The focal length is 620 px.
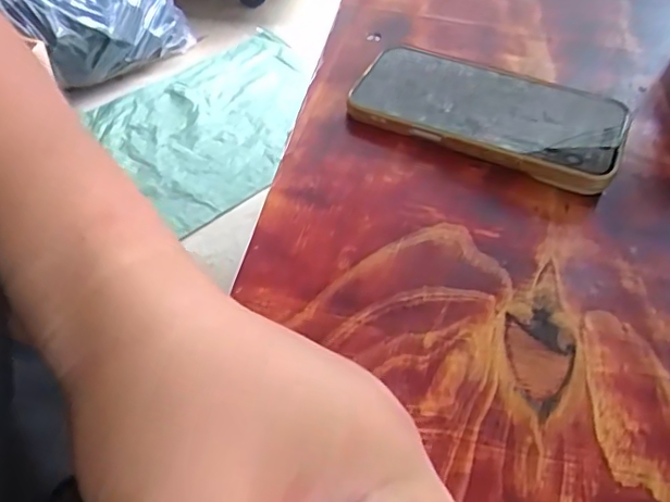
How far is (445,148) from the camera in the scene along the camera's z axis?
33.5cm

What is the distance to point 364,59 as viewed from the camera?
388 millimetres

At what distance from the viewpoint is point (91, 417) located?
13.8 cm

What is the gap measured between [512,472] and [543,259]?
4.23 inches

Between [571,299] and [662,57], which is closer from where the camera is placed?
[571,299]

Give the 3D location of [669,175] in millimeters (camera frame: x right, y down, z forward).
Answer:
(184, -42, 339)

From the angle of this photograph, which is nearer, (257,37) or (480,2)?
(480,2)

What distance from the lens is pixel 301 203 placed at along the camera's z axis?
309 millimetres

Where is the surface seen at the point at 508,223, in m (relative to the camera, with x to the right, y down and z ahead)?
(0.086, -0.014, 0.307)

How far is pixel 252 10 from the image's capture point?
1734mm

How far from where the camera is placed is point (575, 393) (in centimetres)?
24.9

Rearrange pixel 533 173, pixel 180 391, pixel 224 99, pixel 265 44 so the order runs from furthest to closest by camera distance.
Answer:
pixel 265 44 → pixel 224 99 → pixel 533 173 → pixel 180 391

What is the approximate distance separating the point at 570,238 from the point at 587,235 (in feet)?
0.03

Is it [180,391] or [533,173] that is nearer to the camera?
[180,391]

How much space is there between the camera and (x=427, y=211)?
0.31 meters

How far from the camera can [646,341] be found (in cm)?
26.6

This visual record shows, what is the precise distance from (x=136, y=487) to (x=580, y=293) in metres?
0.22

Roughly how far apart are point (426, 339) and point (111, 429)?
0.506 feet

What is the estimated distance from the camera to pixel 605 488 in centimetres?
22.5

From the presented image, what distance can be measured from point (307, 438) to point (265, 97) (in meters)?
1.36

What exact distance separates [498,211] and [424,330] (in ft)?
0.28

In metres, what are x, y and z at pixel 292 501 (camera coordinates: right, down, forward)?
(-0.010, 0.056, 0.139)

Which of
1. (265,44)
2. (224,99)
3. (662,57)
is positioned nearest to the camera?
(662,57)
